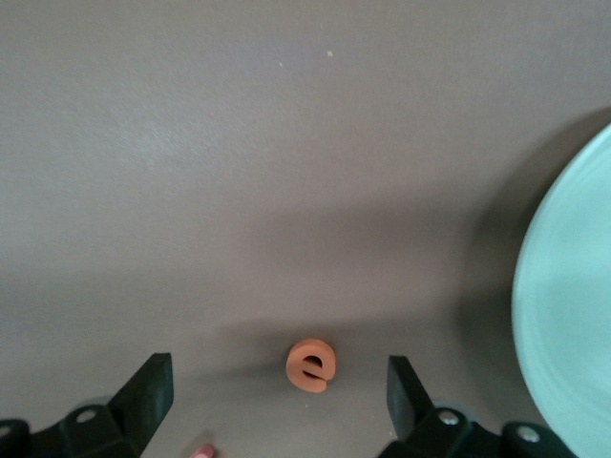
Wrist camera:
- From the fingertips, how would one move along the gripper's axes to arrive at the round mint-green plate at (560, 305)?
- Right by 13 centimeters, up by 2 centimeters, forward by 2 centimeters
